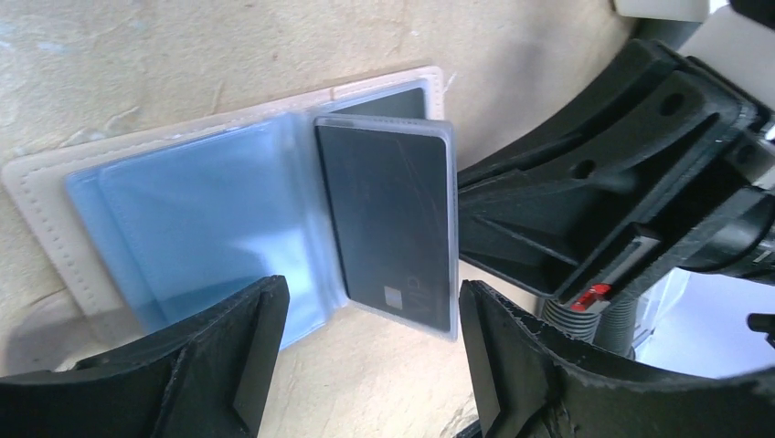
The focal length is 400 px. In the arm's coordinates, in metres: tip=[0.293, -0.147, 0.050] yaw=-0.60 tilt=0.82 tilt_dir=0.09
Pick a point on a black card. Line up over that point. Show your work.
Black card: pixel (388, 220)
Going straight down, the gripper lands at: (323, 253)
Error right in the picture ~ 0.012 m
Error up in the picture ~ 0.022 m
Picture right, in the arm's axes = (cos(yaw), sin(yaw)) = (cos(-0.60), sin(-0.60)) = (0.825, -0.565)
Picture up, in the arm's axes = (-sin(yaw), cos(yaw)) = (0.565, 0.825)
Move = error right * picture right + error up * picture up = 0.012 * (0.825, -0.565) + 0.022 * (0.565, 0.825) = (0.022, 0.011) m
New position = tip + move = (0.293, -0.147) + (0.022, 0.011) = (0.315, -0.136) m
Length of the move = sqrt(0.022**2 + 0.011**2) = 0.025 m
Already lined up (within 0.02 m)? 0.025 >= 0.02, so no
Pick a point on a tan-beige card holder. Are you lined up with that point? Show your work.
Tan-beige card holder: pixel (37, 195)
Going straight down, the gripper lands at: (323, 253)
Error right in the picture ~ -0.088 m
Error up in the picture ~ 0.042 m
Picture right, in the arm's axes = (cos(yaw), sin(yaw)) = (cos(-0.60), sin(-0.60)) = (0.825, -0.565)
Picture up, in the arm's axes = (-sin(yaw), cos(yaw)) = (0.565, 0.825)
Move = error right * picture right + error up * picture up = -0.088 * (0.825, -0.565) + 0.042 * (0.565, 0.825) = (-0.049, 0.084) m
New position = tip + move = (0.293, -0.147) + (-0.049, 0.084) = (0.244, -0.063) m
Length of the move = sqrt((-0.049)**2 + 0.084**2) = 0.097 m
Lined up (within 0.02 m)? 0.097 >= 0.02, so no
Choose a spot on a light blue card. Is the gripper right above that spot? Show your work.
Light blue card: pixel (192, 220)
Going straight down, the gripper lands at: (323, 253)
Error right in the picture ~ -0.049 m
Error up in the picture ~ 0.026 m
Picture right, in the arm's axes = (cos(yaw), sin(yaw)) = (cos(-0.60), sin(-0.60)) = (0.825, -0.565)
Picture up, in the arm's axes = (-sin(yaw), cos(yaw)) = (0.565, 0.825)
Move = error right * picture right + error up * picture up = -0.049 * (0.825, -0.565) + 0.026 * (0.565, 0.825) = (-0.026, 0.049) m
New position = tip + move = (0.293, -0.147) + (-0.026, 0.049) = (0.267, -0.098) m
Length of the move = sqrt((-0.026)**2 + 0.049**2) = 0.055 m
Lined up (within 0.02 m)? 0.055 >= 0.02, so no
